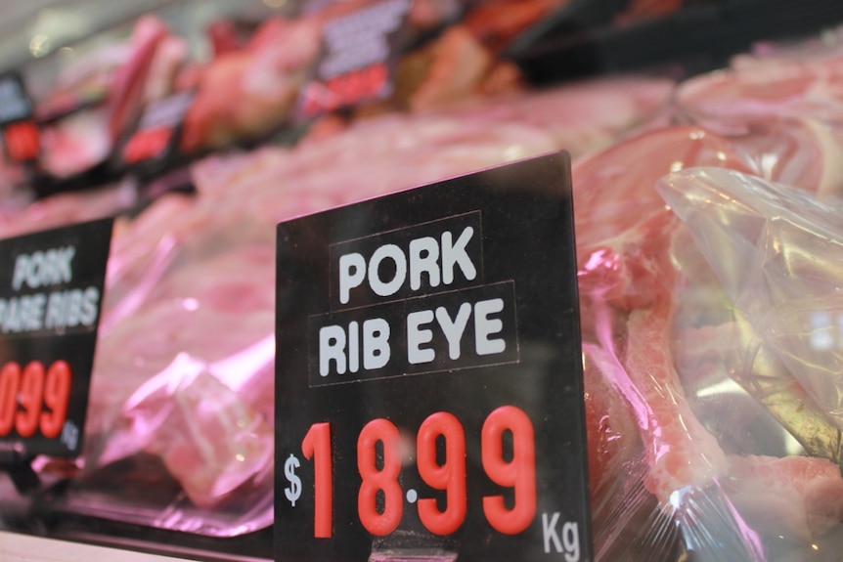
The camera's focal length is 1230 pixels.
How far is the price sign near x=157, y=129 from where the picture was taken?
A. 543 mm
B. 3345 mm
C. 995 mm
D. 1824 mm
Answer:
C.
